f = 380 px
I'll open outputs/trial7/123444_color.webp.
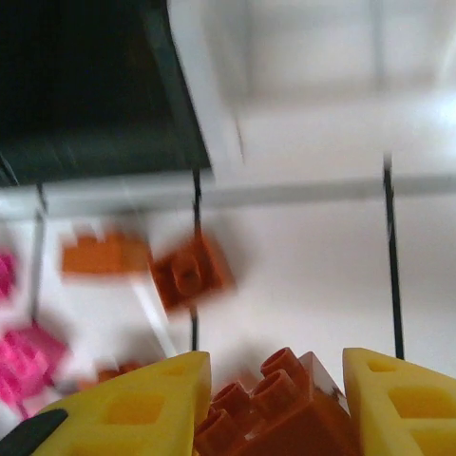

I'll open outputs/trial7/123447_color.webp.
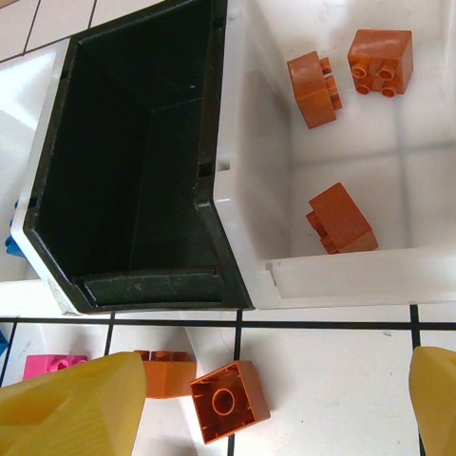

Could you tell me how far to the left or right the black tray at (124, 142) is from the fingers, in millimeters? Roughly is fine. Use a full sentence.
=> Lining my fingers up with the black tray at (124, 142) takes a sideways move of 104 mm to the left.
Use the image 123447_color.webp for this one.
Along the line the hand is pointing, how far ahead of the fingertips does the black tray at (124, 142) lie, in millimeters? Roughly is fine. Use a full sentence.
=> The forward distance from the fingertips along the gripper's axis to the black tray at (124, 142) is 198 mm.
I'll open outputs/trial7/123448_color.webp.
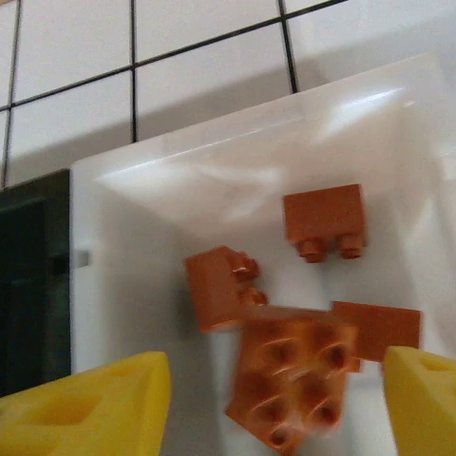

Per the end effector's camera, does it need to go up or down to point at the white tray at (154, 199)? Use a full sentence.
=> To be aimed dead at the white tray at (154, 199), I should move in my camera view up.
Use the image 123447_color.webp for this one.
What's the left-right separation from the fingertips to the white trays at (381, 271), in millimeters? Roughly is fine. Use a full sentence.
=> To be in line with the white trays at (381, 271), the fingertips should slide 48 mm to the right.
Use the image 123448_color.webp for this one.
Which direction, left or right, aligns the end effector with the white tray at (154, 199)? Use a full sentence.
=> Relative to my fingers, the white tray at (154, 199) is on my left.
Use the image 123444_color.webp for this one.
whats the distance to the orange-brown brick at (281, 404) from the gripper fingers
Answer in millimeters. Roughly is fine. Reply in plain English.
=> Straight-line range from the fingertips to the orange-brown brick at (281, 404): 11 mm.
